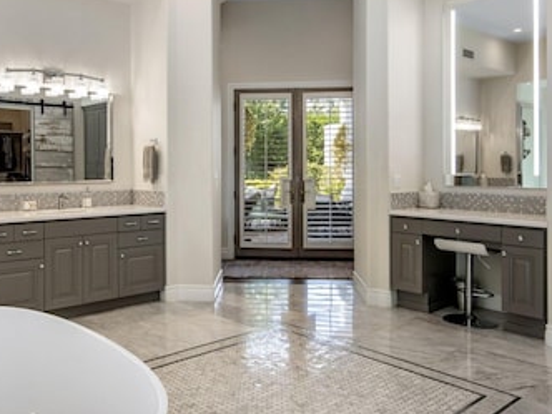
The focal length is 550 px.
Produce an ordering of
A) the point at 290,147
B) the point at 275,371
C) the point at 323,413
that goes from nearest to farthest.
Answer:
the point at 323,413 → the point at 275,371 → the point at 290,147

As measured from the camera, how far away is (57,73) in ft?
16.1

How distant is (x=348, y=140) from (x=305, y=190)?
911mm

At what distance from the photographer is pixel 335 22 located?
7.41 m

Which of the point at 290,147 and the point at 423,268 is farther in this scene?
the point at 290,147

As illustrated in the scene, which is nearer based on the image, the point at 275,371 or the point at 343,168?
the point at 275,371

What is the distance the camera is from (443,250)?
4993mm

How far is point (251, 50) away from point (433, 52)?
2.88 metres

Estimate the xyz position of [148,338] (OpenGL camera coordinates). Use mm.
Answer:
(-981, -1002, -4170)

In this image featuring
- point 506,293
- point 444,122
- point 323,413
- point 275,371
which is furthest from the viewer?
point 444,122

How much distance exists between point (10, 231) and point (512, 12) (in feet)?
14.9

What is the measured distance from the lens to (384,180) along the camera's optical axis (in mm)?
5202

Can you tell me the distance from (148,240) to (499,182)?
3.17 m

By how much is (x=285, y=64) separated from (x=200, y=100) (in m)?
2.60

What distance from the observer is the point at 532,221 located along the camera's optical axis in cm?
433

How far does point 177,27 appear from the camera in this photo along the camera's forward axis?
5.15 m

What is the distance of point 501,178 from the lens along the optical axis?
501 centimetres

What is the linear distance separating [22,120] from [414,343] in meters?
3.79

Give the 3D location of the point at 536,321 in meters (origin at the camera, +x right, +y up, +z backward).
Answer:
(1.93, -0.86, -4.43)

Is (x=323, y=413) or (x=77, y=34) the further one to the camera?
(x=77, y=34)

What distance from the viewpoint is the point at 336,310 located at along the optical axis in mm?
5167

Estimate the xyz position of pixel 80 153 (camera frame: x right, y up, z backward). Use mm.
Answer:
(-1905, 518, -5169)

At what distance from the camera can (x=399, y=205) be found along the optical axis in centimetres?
526
